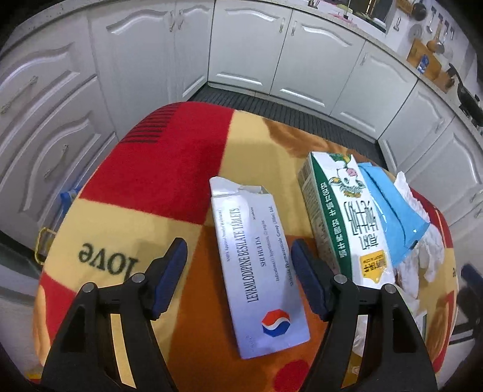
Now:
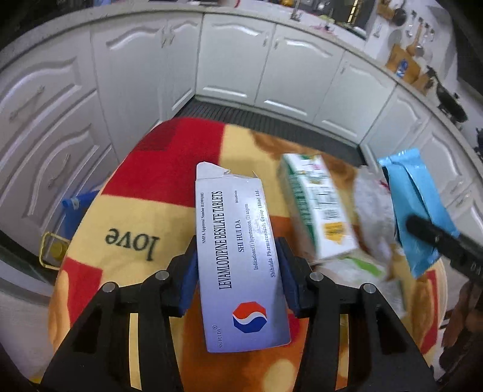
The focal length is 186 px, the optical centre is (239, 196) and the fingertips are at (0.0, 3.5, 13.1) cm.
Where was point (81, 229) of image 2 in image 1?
[58, 240]
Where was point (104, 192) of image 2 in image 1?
[82, 196]
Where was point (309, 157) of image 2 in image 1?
[340, 157]
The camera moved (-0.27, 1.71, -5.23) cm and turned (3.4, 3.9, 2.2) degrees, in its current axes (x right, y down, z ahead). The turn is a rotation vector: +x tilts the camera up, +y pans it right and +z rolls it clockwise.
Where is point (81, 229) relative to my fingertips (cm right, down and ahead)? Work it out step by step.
Same point in image 1: (58, 240)
Lens distortion: too large to triangulate
Depth by eye ≈ 14.1 cm
Right of the camera ≈ -16.6 cm
Down from the camera ≈ 3.4 cm
From the fingertips = (right, down, depth) − fingertips = (-16.6, 3.4, 14.1) − (0.0, 3.5, 13.1) = (-16.6, -0.1, 1.0) cm
Is that point where the fingertips would close? no
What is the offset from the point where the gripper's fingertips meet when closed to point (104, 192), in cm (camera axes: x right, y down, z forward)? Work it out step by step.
Same point in image 1: (82, 196)
Lens distortion: too large to triangulate
Depth by eye ≈ 17.1 cm
Right of the camera ≈ -15.3 cm
Down from the camera ≈ -0.5 cm
From the fingertips = (right, down, depth) − fingertips = (-15.3, -0.5, 17.1) − (0.0, 3.5, 13.1) = (-15.3, -4.0, 4.0) cm
Is that point where the fingertips would close? no
